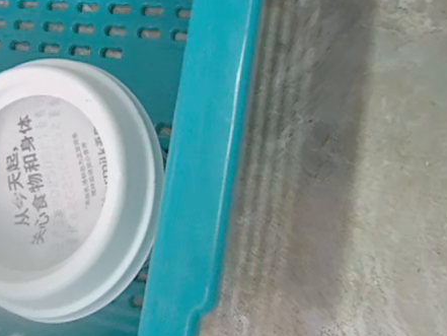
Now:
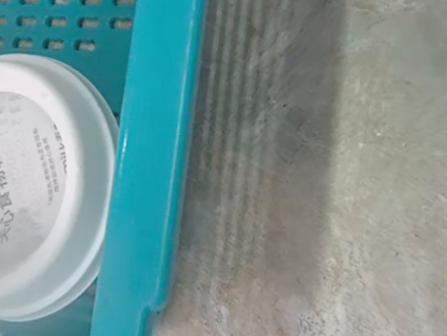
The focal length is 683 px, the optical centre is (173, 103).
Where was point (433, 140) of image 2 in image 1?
out of view
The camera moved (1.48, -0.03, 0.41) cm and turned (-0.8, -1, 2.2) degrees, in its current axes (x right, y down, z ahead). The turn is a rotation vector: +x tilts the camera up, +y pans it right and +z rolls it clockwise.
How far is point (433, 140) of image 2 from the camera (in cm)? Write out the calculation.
In image 1: out of view, so can't triangulate
Depth ≈ 22.9 cm
